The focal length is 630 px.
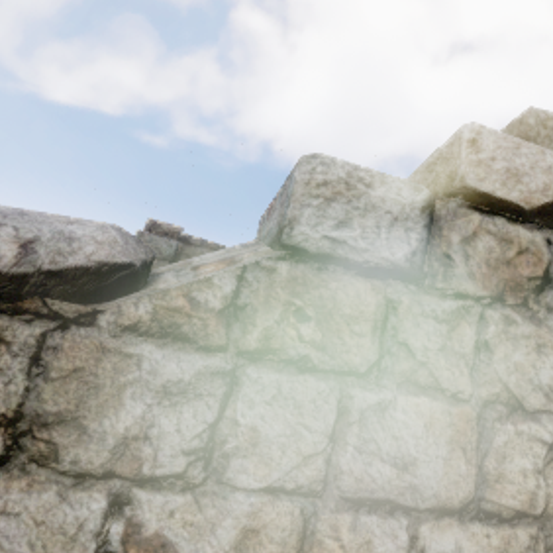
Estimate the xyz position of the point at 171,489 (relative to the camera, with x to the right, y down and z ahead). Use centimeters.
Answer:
(-35, 75, 248)

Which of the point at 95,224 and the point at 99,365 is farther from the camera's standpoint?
the point at 95,224

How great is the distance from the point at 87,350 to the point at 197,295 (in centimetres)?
43

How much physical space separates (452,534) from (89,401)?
1.54 meters

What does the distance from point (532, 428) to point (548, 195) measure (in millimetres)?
1192

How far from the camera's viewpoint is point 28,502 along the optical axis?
7.82ft

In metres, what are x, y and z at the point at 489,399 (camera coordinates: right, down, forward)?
(0.99, 0.56, 2.82)

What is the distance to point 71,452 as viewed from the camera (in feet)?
8.01

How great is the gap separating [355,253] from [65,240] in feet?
3.80

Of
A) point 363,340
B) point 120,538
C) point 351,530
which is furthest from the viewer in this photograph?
point 363,340

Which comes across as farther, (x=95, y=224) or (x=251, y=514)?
(x=95, y=224)

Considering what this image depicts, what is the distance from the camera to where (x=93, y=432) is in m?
2.47

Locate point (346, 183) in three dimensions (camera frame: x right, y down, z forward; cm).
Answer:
(33, -43, 283)

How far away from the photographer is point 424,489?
267 cm

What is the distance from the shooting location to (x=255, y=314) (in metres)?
2.68

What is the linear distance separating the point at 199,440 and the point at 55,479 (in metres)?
0.47

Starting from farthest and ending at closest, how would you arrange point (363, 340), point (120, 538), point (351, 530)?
point (363, 340) > point (351, 530) > point (120, 538)

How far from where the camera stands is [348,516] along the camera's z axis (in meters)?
2.59

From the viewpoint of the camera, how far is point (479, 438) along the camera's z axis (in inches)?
109

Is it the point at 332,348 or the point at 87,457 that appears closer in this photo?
the point at 87,457

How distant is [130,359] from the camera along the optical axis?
8.34 feet

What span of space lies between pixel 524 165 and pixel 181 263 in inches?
72.4

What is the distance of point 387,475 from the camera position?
2652mm
